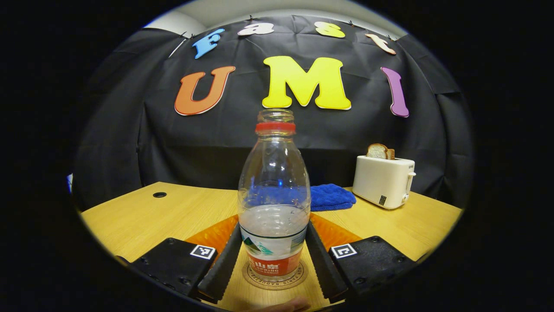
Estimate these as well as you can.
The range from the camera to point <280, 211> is 3.4 inches.
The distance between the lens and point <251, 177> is 3.6 inches.
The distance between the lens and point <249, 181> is 3.6 inches.
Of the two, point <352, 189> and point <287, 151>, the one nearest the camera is point <287, 151>.
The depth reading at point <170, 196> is 12.7 inches.
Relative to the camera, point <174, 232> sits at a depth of 6.5 inches.
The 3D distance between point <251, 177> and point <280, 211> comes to 1.3 inches.
